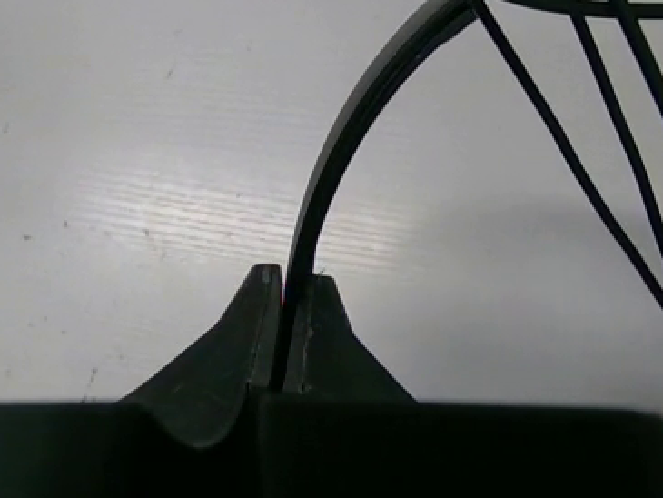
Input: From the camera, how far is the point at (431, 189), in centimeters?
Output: The depth is 40.6 cm.
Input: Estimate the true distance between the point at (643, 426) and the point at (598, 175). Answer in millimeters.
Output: roughly 389 mm
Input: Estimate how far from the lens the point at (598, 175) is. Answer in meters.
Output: The depth is 0.397 m.
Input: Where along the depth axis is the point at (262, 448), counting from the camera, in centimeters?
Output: Approximately 4.0 cm.
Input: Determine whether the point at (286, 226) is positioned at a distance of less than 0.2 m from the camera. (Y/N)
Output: N.
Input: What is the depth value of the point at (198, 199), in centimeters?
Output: Depth: 41.9 cm.
